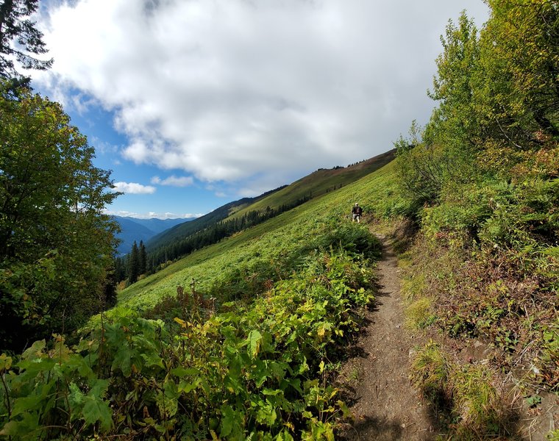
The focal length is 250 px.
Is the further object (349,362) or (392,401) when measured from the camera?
(349,362)

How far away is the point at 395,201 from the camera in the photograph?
1848 cm

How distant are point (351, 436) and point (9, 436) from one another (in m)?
4.67

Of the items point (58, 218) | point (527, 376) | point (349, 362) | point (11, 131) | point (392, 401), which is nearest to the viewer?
point (527, 376)

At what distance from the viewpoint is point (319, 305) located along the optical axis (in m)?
6.82

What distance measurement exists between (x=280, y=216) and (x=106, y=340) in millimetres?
75273

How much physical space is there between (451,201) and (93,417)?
1120cm

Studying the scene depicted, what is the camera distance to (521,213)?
596 centimetres

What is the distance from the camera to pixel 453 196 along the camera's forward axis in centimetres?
949

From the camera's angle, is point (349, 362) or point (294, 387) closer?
point (294, 387)

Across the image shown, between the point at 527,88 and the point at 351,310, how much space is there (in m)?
8.49

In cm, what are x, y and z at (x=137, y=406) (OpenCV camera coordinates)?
(-174, 229, 309)

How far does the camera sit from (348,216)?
23.7 m

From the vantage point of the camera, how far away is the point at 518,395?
3777mm

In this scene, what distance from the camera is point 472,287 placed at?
19.1 feet

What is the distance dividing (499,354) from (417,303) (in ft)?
8.64

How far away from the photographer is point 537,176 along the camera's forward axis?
6.25 meters

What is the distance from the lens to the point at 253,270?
1446 centimetres

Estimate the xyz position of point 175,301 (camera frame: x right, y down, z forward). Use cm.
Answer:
(-609, 476, 1469)

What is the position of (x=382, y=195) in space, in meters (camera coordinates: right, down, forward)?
(10.54, -2.61, 25.78)

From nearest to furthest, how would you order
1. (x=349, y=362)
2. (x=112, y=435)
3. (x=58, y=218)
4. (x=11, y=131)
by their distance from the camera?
1. (x=112, y=435)
2. (x=349, y=362)
3. (x=11, y=131)
4. (x=58, y=218)

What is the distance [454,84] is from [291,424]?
13285 millimetres

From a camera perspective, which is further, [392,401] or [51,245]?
[51,245]
